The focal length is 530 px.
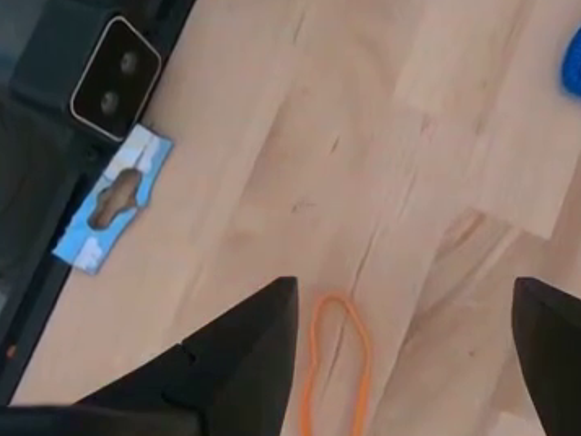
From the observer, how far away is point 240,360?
0.232 feet

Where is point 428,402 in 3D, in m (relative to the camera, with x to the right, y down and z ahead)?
(0.061, 0.081, 0.228)

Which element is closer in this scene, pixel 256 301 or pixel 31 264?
pixel 256 301

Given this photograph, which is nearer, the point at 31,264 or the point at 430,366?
the point at 430,366

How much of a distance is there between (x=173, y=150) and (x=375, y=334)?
12.4 centimetres

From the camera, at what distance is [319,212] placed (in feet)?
0.791

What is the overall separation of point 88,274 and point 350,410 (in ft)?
0.430

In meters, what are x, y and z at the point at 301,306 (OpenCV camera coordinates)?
(0.006, 0.039, 0.238)

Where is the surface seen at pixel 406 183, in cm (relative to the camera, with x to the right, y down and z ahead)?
(5.3, -1.6, 23.8)

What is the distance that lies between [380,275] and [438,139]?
0.069 meters

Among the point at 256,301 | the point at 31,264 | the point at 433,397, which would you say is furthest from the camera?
the point at 31,264

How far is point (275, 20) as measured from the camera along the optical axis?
0.251 metres

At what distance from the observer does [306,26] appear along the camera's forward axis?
0.249 m

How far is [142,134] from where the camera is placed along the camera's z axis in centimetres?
24.0

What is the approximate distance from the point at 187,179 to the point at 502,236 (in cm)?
14.5

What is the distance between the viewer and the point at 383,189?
0.239 meters

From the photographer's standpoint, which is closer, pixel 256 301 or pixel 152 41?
pixel 256 301

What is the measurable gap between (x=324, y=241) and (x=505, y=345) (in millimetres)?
93

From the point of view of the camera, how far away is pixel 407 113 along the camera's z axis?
240mm

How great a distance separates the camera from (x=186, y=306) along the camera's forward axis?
0.244 metres

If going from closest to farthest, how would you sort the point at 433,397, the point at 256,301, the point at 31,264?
the point at 256,301
the point at 433,397
the point at 31,264

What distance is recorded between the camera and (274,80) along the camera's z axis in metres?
0.249

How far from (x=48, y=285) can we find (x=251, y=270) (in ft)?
0.296
